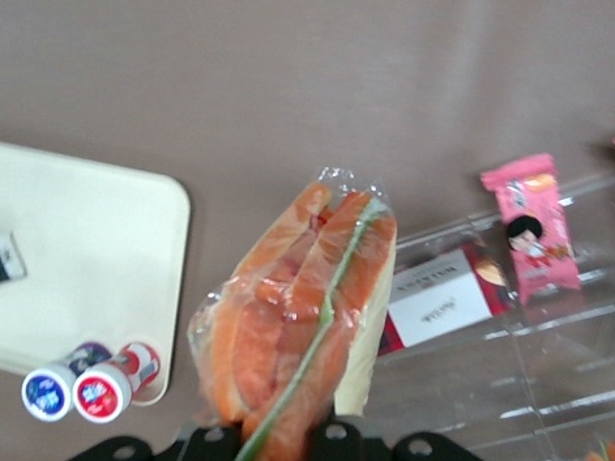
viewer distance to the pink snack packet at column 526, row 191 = 42.1 centimeters
